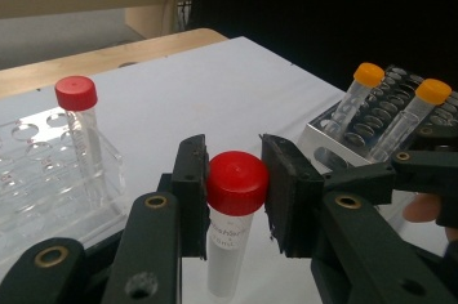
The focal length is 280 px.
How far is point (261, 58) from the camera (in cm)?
51.3
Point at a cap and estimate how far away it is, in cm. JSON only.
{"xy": [434, 90], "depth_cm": 21.7}
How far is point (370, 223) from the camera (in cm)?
6.2
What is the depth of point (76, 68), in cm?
43.1
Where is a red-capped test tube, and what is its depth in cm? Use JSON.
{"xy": [238, 177], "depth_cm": 9.3}
